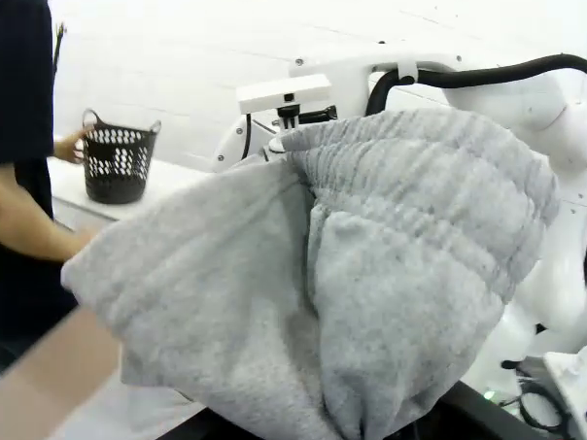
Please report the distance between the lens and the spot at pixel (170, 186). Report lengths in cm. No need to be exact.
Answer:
roughly 114 cm
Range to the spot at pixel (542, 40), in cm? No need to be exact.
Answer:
roughly 132 cm
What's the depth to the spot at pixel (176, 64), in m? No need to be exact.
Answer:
roughly 1.58 m
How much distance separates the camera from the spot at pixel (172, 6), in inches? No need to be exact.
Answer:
roughly 58 in
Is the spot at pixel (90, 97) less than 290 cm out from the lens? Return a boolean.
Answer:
true
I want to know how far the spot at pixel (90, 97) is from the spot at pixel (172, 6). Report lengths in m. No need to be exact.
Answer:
roughly 0.68 m
